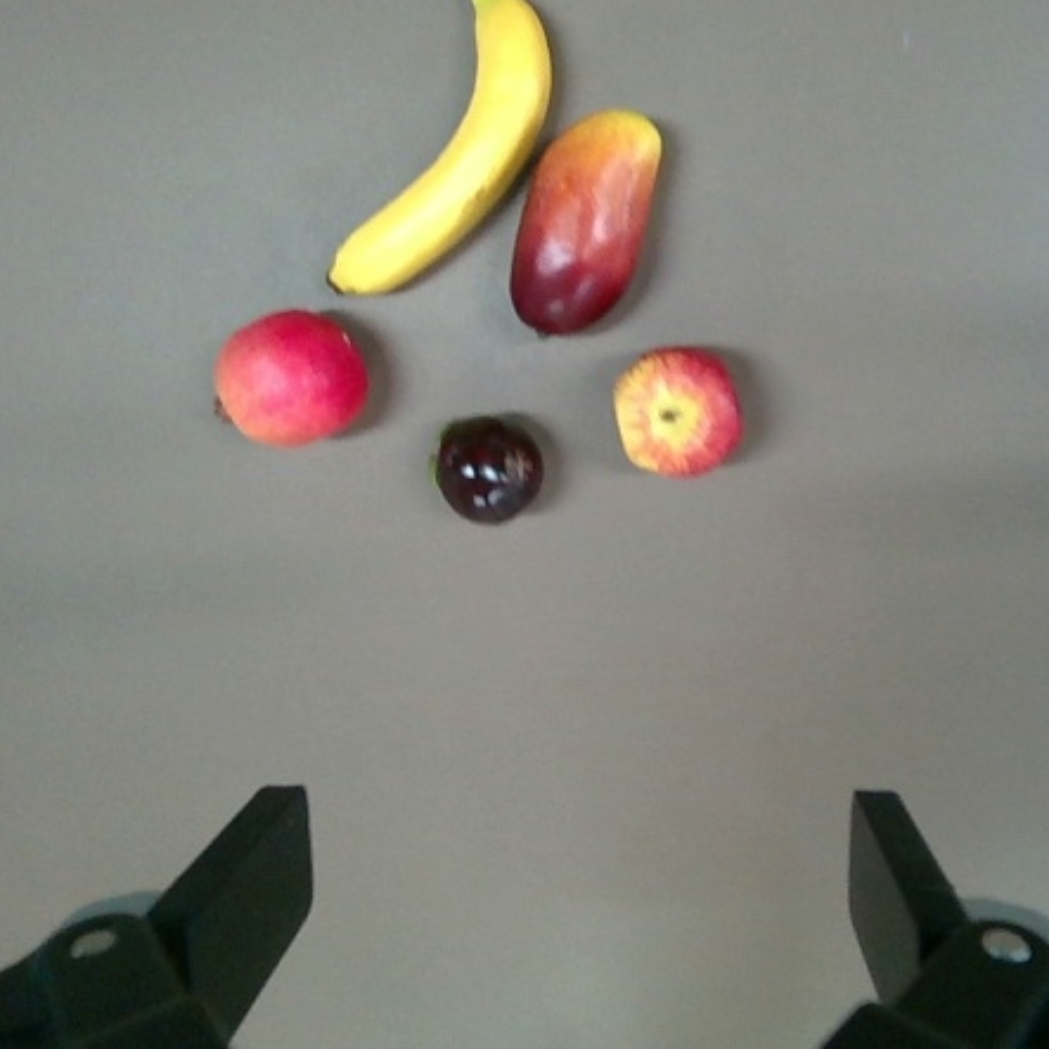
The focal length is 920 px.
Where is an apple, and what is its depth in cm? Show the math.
Position in the image: (678, 413)
Endpoints: (614, 413), (742, 413)
Size in pixels = 742 - 614 = 128 px
Real size ≈ 6.5 cm
Depth = focal length * real size / size in pixels = 920 * 6.5 / 128 = 46.7 cm
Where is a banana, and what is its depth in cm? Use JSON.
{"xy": [453, 147], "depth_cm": 48.1}
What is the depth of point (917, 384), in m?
0.512
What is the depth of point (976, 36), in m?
0.472
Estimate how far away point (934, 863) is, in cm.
12.6
